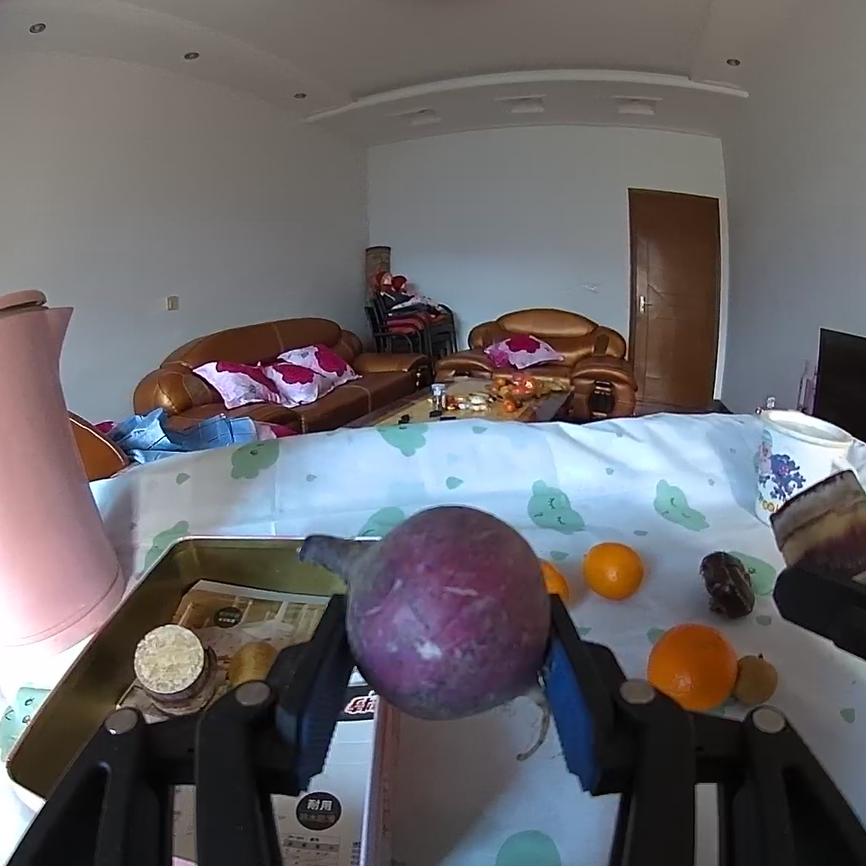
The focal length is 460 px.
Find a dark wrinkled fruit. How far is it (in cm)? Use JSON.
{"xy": [726, 577], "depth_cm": 23.5}
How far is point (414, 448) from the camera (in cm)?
39.4
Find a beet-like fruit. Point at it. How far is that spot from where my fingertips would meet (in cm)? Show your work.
Where the fingertips would meet: at (444, 608), depth ≈ 13.1 cm
Beet-like fruit: at (447, 613), depth ≈ 8.2 cm
Forward = object depth − fingertip depth = 8.2 − 13.1 = -4.9 cm
Right of the fingertips ≈ 0.1 cm
Down from the fingertips ≈ -1.2 cm
Straight-line distance = √(forward² + right² + down²) = √((-4.9)² + 0.1² + (-1.2)²) = 5.0 cm
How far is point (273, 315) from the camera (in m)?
3.179
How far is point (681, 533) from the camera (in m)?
0.347
